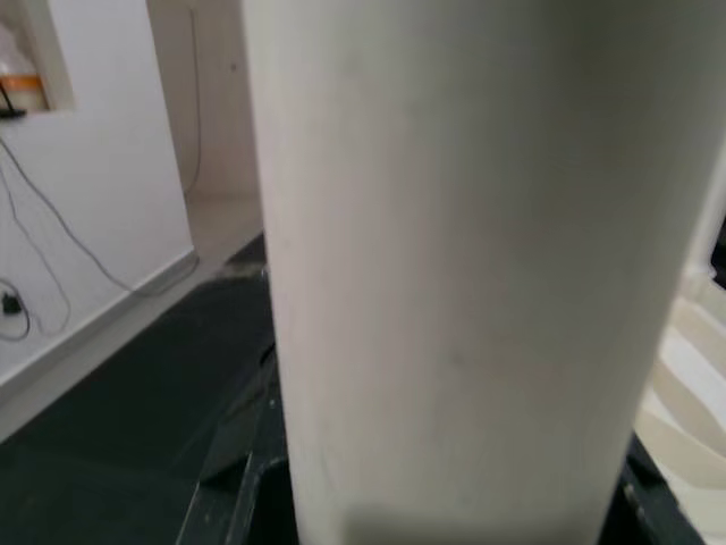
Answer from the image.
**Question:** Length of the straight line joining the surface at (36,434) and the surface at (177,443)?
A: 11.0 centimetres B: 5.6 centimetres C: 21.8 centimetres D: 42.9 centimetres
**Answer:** A

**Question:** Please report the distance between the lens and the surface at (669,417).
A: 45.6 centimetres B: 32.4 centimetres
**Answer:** B

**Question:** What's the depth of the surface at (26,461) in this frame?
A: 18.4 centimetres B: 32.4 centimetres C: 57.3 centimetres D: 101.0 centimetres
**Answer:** B

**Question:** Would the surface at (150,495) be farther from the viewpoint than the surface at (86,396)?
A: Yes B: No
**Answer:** B

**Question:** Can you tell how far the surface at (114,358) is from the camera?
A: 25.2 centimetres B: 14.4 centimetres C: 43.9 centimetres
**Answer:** C

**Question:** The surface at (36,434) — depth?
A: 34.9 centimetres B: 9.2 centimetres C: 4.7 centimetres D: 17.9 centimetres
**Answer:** A

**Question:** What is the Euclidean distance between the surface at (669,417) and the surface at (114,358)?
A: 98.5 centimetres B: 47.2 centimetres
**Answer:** B

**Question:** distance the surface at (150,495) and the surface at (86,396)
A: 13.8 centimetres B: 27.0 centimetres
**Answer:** A

